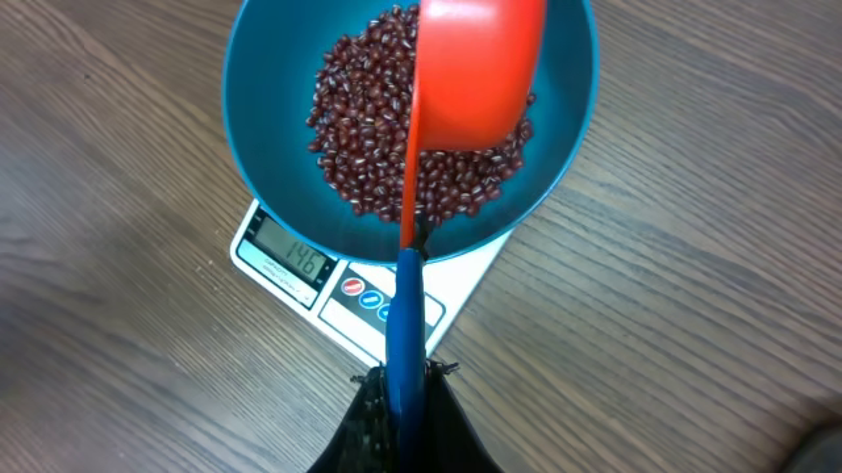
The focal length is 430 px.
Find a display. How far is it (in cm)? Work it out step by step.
Location: (305, 260)
Edge pixels: (259, 229), (319, 270)
Apparent size = sqrt((319 - 259)**2 + (270 - 229)**2) = 73 px
True size ~ 5.0 cm
Depth = focal length * true size / apparent size = 430 * 5.0 / 73 = 29.5 cm
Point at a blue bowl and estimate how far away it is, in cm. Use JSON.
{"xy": [284, 32], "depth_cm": 22.1}
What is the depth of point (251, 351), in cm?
30.0
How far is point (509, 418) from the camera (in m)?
0.266
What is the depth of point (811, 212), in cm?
23.9
